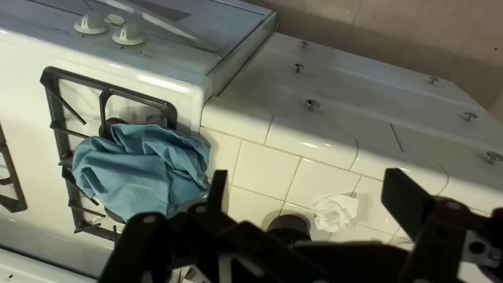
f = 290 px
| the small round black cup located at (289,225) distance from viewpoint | 59 centimeters. |
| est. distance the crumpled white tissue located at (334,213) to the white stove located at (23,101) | 65 centimeters. |
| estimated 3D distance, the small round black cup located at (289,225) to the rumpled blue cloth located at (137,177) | 31 centimeters. |
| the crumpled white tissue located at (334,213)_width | 9 centimeters. |
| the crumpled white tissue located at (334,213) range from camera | 57 centimeters. |
